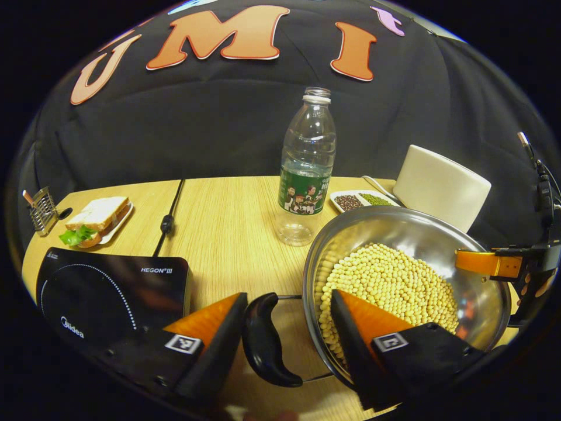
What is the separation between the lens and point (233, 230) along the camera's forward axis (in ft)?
0.914

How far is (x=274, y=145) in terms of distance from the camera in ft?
1.561

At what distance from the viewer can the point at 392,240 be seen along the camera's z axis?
226 millimetres

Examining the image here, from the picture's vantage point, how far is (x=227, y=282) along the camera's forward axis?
194 millimetres

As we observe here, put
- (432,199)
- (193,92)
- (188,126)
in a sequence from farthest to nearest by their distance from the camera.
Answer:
(188,126) → (193,92) → (432,199)

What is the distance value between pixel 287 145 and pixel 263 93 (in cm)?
31.3

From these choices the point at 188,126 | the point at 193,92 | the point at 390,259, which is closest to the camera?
the point at 390,259

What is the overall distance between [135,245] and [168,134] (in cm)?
34.4

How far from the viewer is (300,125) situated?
17.8cm

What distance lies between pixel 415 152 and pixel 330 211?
26.1cm

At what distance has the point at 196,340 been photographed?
0.065 meters

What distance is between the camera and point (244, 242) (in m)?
0.258

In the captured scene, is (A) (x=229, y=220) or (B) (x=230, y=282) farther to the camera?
(A) (x=229, y=220)

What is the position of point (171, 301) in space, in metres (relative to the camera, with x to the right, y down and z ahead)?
(-0.087, 0.082, 0.114)

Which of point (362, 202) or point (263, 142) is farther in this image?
point (263, 142)

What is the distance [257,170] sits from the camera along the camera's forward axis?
20.37 inches

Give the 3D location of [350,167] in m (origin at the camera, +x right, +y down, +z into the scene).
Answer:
(0.233, -0.163, 0.575)

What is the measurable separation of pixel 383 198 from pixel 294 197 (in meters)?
0.278

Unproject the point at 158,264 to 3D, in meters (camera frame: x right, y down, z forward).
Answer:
(-0.118, 0.059, 0.146)

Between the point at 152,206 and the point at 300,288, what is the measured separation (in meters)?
0.321

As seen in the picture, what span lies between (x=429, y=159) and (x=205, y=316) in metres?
0.453

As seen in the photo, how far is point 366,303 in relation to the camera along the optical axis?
0.359ft

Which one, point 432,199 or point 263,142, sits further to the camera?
point 263,142
